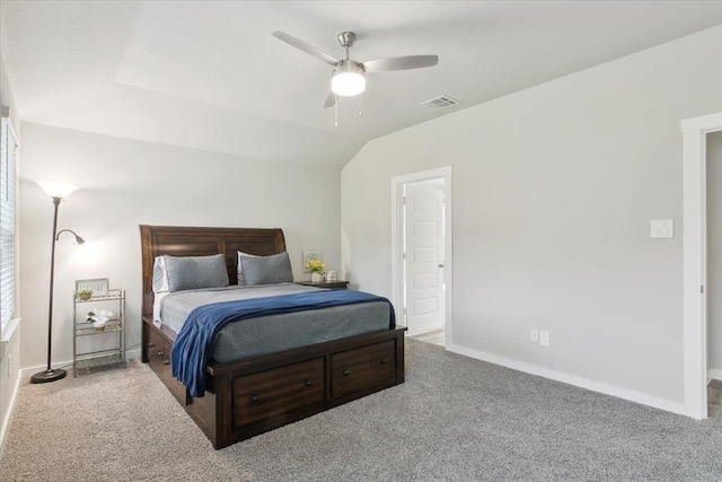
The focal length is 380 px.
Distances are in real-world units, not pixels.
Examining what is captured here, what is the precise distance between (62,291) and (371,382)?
315cm

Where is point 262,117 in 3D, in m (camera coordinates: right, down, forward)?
(-1.10, -1.36, 4.22)

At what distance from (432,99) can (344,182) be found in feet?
7.73

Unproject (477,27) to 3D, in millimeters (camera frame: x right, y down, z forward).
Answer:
(784, -1431, 2553)

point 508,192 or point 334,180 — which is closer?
point 508,192

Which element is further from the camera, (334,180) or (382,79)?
(334,180)

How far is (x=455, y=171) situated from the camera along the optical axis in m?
4.25

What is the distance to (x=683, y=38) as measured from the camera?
2.70 meters

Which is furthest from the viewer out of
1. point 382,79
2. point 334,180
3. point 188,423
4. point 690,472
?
point 334,180

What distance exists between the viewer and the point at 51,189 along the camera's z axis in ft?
11.0

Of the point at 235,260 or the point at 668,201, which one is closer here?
the point at 668,201

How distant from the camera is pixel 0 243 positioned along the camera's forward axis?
249 centimetres

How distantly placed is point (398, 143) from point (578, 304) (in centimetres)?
280

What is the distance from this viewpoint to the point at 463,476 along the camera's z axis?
80.2 inches

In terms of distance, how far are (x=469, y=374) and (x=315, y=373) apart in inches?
62.5

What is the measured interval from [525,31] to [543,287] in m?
2.14

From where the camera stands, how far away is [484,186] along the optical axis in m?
3.98

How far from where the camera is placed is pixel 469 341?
4113 millimetres

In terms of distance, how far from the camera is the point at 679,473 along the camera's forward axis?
205 centimetres

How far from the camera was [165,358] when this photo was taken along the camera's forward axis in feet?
10.6

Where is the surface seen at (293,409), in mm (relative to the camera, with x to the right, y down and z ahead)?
(-469, 1174, 2656)

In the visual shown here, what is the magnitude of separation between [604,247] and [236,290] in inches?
133

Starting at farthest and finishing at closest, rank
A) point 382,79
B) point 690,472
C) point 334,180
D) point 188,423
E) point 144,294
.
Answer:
1. point 334,180
2. point 144,294
3. point 382,79
4. point 188,423
5. point 690,472
